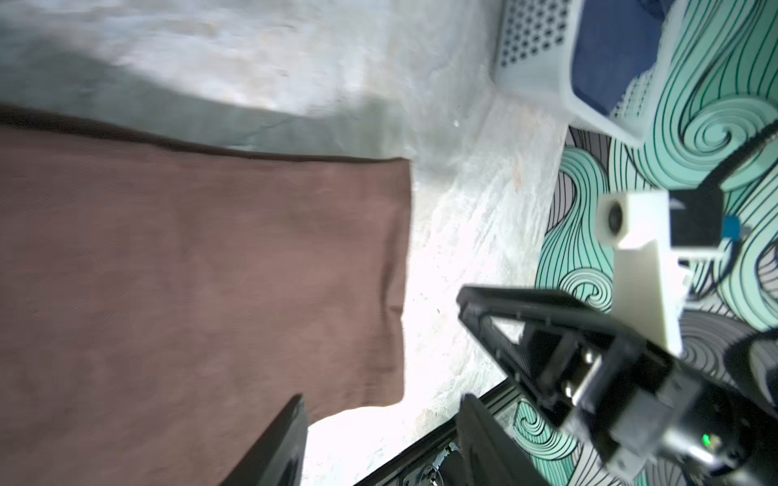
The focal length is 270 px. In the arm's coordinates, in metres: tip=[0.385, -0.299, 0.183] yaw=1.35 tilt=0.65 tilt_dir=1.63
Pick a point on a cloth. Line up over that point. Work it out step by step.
Cloth: pixel (204, 280)
Going straight down, the gripper lands at: (273, 282)
Offset right in the picture: about -0.040 m
Offset up in the picture: about 0.009 m
Picture right, in the arm's axes = (cos(yaw), sin(yaw)) = (cos(1.35), sin(1.35)) = (0.219, 0.976)
Picture up, in the arm's axes = (-sin(yaw), cos(yaw)) = (-0.976, 0.219)
Move = offset right * picture right + offset up * picture up = -0.040 * (0.219, 0.976) + 0.009 * (-0.976, 0.219) = (-0.018, -0.037) m
Goal = tip + move = (0.385, -0.299) + (-0.018, -0.037) = (0.367, -0.336) m
Length of the move = sqrt((-0.018)^2 + (-0.037)^2) = 0.041 m
Lined up to begin with (within 0.02 m)? 0.041 >= 0.02, so no
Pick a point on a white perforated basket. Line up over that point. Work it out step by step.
White perforated basket: pixel (539, 33)
Going straight down, the gripper lands at: (273, 282)
Offset right in the picture: about 0.280 m
Offset up in the picture: about 0.193 m
Picture right, in the arm's axes = (cos(yaw), sin(yaw)) = (cos(1.35), sin(1.35)) = (0.219, 0.976)
Picture up, in the arm's axes = (-sin(yaw), cos(yaw)) = (-0.976, 0.219)
Move = offset right * picture right + offset up * picture up = 0.280 * (0.219, 0.976) + 0.193 * (-0.976, 0.219) = (-0.127, 0.316) m
Goal = tip + move = (0.385, -0.299) + (-0.127, 0.316) = (0.258, 0.017) m
Length of the move = sqrt((-0.127)^2 + 0.316^2) = 0.341 m
Lined up to begin with (within 0.02 m)? 0.341 >= 0.02, so no
